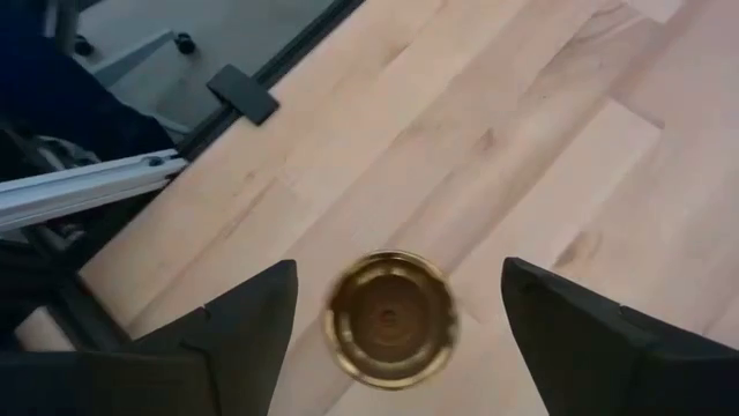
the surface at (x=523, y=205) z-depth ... 26cm
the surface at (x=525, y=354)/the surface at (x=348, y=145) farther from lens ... the surface at (x=348, y=145)
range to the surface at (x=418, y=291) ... 25cm
